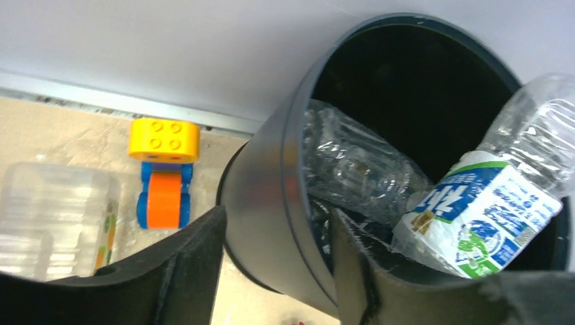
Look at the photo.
Operator: Is the bottle near (491, 204) beyond where the jaws end up after a 0.04 metres advance along their pointing direction?
Robot: No
Operator: Is the bin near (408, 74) beyond where the jaws end up after a 0.2 metres advance along their pointing direction?
Robot: No
Operator: how far left or right do the fingers have to go to be in line with the bottle near (491, 204)
I need it in meters.
Robot: Something like 0.130 metres to the right.
Operator: How big is the sideways gap from the hand to the bin, and which way? I need it in meters.
Robot: Probably 0.112 metres to the right.
